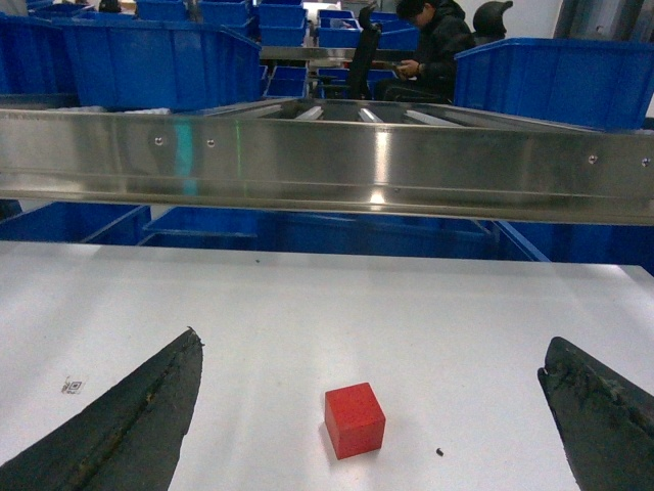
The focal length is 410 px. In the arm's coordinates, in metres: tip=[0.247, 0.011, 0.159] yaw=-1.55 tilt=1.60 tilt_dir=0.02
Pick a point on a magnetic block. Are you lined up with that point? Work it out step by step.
Magnetic block: at (356, 419)
Going straight down, the gripper lands: below the picture
Gap right in the picture ≈ 0.008 m
Gap up in the picture ≈ 0.120 m
Picture right, in the arm's axes = (cos(yaw), sin(yaw)) = (cos(-1.55), sin(-1.55)) = (0.021, -1.000)
Picture up, in the arm's axes = (-sin(yaw), cos(yaw)) = (1.000, 0.021)
Move = gap right × picture right + gap up × picture up = 0.008 × (0.021, -1.000) + 0.120 × (1.000, 0.021) = (0.120, -0.005) m
New position = tip + move = (0.247, 0.011) + (0.120, -0.005) = (0.367, 0.006) m
Length of the move = √(0.120² + (-0.005)²) = 0.120 m
Lined up (within 0.02 m)? 0.120 ≥ 0.02, so no
